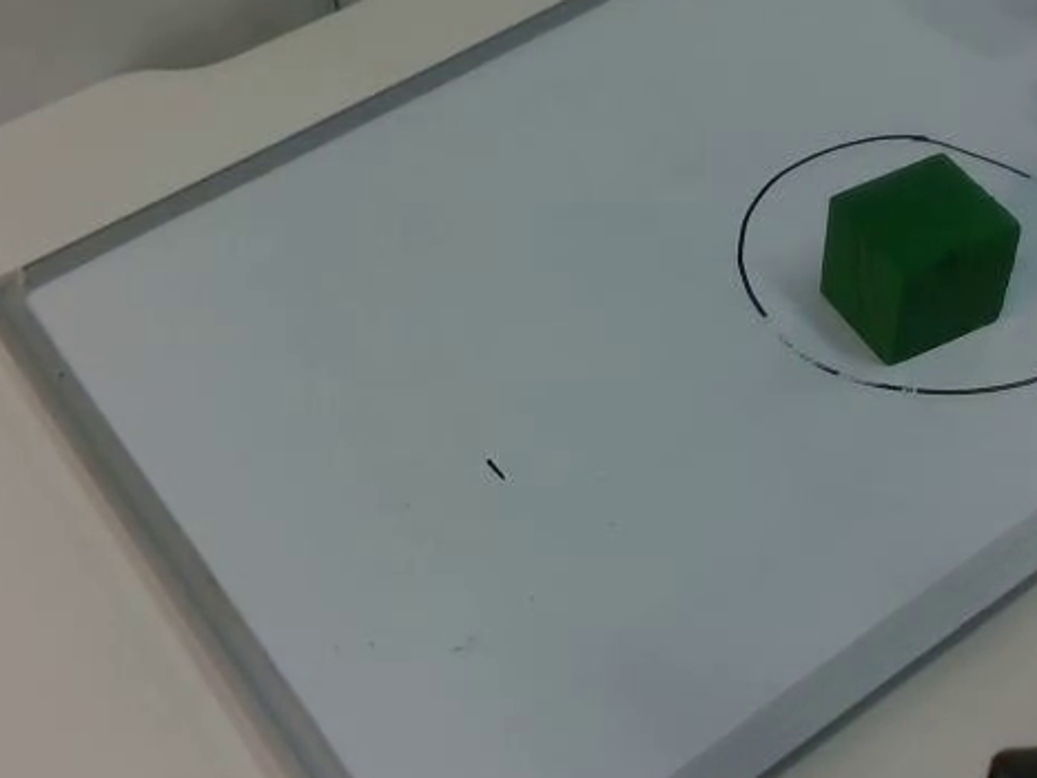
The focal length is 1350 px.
### Grasp planning: width of the green cube?
7.3 cm.

### Can you estimate how far the green cube at (920, 244) is from the black circle at (891, 138)?
13.7 cm.

